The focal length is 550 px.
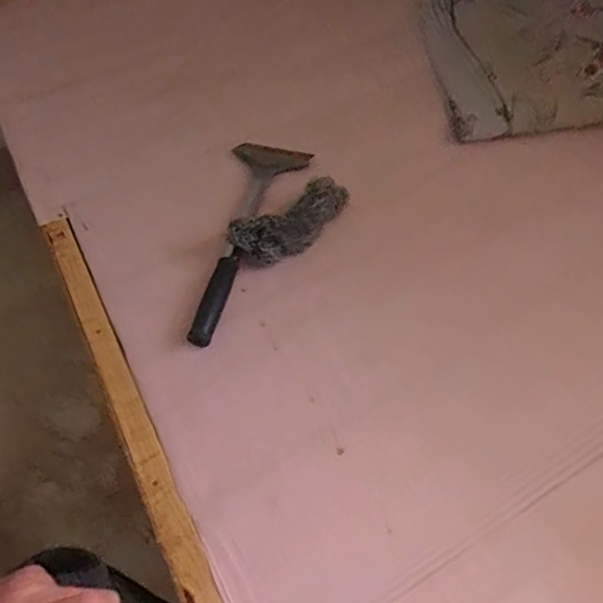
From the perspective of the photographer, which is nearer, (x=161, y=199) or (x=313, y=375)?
(x=313, y=375)

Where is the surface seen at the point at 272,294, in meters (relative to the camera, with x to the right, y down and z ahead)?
(-0.030, -0.008, 0.590)

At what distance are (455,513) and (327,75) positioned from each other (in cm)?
65.8

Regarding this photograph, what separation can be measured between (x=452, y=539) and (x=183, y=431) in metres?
0.250

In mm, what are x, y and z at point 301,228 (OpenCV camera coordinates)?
(0, -82, 621)

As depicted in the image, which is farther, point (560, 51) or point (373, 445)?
point (560, 51)

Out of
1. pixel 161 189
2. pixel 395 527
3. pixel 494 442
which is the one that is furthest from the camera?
pixel 161 189

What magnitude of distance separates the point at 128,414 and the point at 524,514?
357mm

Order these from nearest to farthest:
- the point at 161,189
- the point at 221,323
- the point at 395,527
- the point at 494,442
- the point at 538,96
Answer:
the point at 395,527, the point at 494,442, the point at 221,323, the point at 538,96, the point at 161,189

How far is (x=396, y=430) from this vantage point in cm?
51.1

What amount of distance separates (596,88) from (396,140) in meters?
0.259

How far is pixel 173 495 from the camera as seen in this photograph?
486 millimetres

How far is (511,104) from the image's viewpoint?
2.330 feet

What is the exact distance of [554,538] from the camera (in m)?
0.441

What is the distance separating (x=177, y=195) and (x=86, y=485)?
491mm

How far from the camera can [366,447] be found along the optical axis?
499mm

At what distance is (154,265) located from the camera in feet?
2.097

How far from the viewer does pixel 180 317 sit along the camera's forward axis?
0.591 meters

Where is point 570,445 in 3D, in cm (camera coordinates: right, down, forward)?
(24.1, 12.9, 49.8)

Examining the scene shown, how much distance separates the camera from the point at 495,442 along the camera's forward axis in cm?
50.7

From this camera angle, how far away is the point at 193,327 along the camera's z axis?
572mm

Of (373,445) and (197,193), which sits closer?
(373,445)

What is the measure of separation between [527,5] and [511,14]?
0.87 inches
